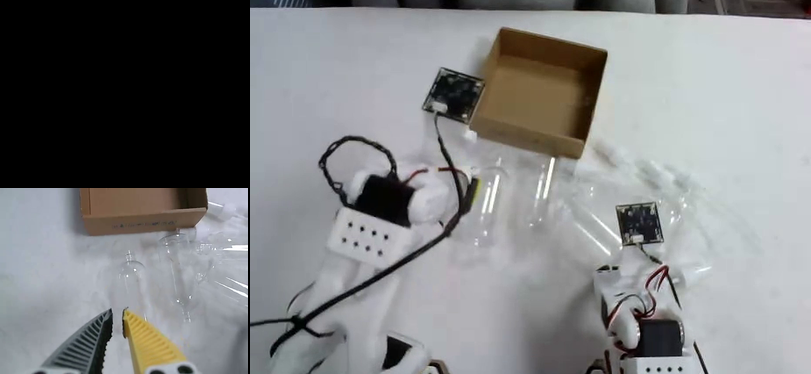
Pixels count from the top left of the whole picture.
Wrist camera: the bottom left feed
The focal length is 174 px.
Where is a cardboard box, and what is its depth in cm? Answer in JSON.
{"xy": [143, 223], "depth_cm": 24.7}
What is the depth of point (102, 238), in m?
0.270
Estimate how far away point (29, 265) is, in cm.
26.4
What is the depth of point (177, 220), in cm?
24.8
